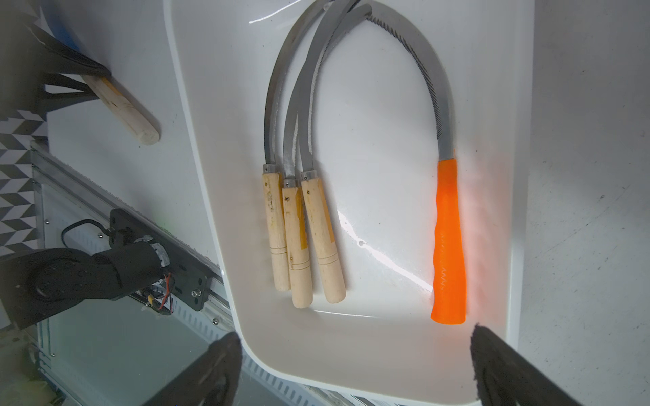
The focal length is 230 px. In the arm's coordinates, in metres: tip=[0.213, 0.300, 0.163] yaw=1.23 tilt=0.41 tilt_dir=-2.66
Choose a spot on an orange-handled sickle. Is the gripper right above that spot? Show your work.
Orange-handled sickle: at (448, 238)
Where the gripper would land: (382, 236)
Offset right in the image ≈ 0.058 m
Offset up in the image ≈ 0.008 m
Image right, in the arm's axes = (cos(yaw), sin(yaw)) = (cos(1.23), sin(1.23)) = (0.334, 0.942)
Image up, in the arm's axes = (-sin(yaw), cos(yaw)) = (-0.942, 0.334)
Move = offset right × image right + offset up × image up = 0.058 × (0.334, 0.942) + 0.008 × (-0.942, 0.334) = (0.012, 0.057) m
Target = tip + move = (0.213, 0.300) + (0.012, 0.057) = (0.225, 0.357) m
Distance to move = √(0.012² + 0.057²) = 0.058 m
Lined up (within 0.02 m)? 0.058 ≥ 0.02, so no
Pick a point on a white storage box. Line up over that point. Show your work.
White storage box: at (387, 105)
Where the gripper would land: (382, 236)
Offset right in the image ≈ 0.000 m
Offset up in the image ≈ 0.114 m
Image right, in the arm's axes = (cos(yaw), sin(yaw)) = (cos(1.23), sin(1.23)) = (0.334, 0.942)
Image up, in the arm's axes = (-sin(yaw), cos(yaw)) = (-0.942, 0.334)
Move = offset right × image right + offset up × image up = 0.000 × (0.334, 0.942) + 0.114 × (-0.942, 0.334) = (-0.107, 0.038) m
Target = tip + move = (0.213, 0.300) + (-0.107, 0.038) = (0.106, 0.338) m
Distance to move = √((-0.107)² + 0.038²) = 0.114 m
Lined up before the move (within 0.02 m)? 0.114 ≥ 0.02, so no
